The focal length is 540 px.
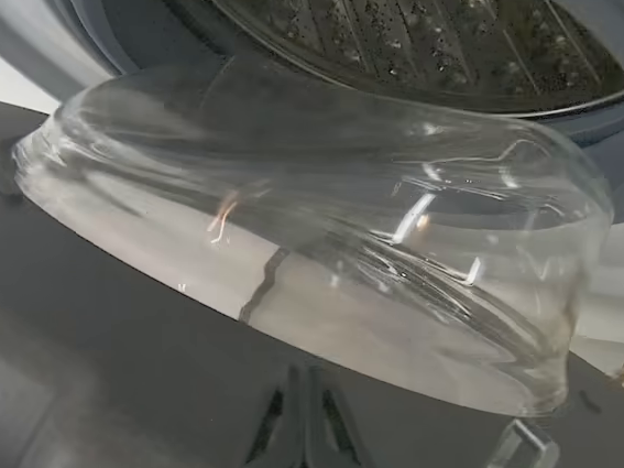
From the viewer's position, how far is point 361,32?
1.390 feet

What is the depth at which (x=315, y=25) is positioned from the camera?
41.3cm

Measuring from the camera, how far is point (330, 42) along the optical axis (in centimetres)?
41.4

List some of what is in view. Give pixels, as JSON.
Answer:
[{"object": "steel drum", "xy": [396, 7]}]

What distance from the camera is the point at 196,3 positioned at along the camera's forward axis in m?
0.37
